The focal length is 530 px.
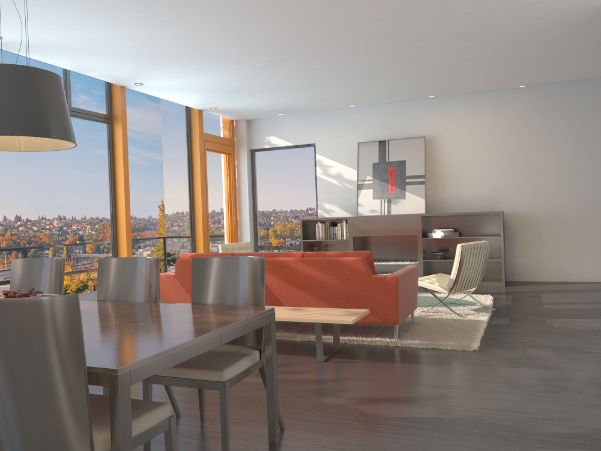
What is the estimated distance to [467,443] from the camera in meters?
2.71

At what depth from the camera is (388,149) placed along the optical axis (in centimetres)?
936

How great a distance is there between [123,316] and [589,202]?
25.8 feet

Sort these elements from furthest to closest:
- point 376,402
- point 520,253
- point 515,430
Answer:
point 520,253
point 376,402
point 515,430

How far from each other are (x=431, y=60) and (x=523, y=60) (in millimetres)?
1287

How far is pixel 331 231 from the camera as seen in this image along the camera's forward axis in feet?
30.9

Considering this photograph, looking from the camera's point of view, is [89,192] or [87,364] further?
[89,192]

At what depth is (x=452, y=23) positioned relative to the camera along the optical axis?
554cm

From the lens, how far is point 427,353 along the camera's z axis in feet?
14.7

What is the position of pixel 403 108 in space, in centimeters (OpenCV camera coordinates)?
(182, -207, 940)

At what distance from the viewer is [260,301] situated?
115 inches

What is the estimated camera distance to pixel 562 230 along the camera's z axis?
27.8 feet

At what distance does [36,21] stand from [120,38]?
82cm

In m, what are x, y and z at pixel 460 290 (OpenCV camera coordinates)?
(1.81, 0.73, 6.00)

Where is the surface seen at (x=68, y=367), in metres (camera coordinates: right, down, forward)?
(-0.72, 0.44, 1.65)

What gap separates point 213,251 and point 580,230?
6.23 meters

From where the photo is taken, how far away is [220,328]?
231 centimetres

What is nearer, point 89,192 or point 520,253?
point 89,192

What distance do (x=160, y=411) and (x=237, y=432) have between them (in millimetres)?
1055

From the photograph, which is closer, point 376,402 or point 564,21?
point 376,402

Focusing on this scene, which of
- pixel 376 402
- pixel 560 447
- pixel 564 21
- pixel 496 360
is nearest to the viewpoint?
pixel 560 447

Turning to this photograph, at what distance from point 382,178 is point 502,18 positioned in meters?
4.13

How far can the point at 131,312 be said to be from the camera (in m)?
2.80
